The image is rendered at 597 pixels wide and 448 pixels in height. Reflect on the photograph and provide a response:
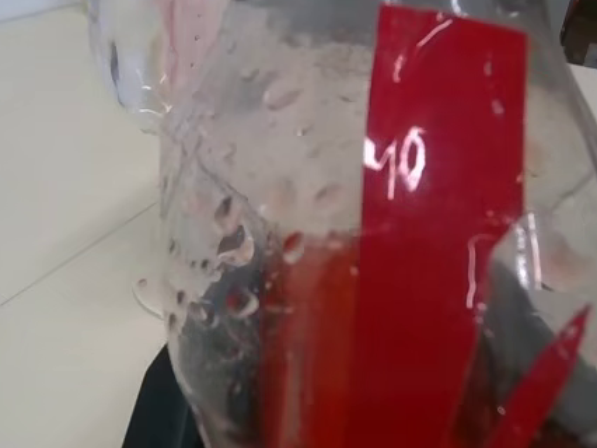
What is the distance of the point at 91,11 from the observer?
0.189 m

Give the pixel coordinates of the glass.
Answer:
(157,23)

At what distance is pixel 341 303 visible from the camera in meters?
0.066

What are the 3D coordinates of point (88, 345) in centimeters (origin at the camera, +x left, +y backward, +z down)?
(9.6, -25.4, 5.5)

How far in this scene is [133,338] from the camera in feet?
0.847

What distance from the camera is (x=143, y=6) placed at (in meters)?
0.179

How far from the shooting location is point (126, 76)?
0.192 metres

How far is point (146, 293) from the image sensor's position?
282 millimetres

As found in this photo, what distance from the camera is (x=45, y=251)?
308mm

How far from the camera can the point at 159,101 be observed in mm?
195

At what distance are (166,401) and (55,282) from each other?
0.811ft

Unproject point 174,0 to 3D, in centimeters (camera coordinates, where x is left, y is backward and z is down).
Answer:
(4.1, -17.8, -7.3)
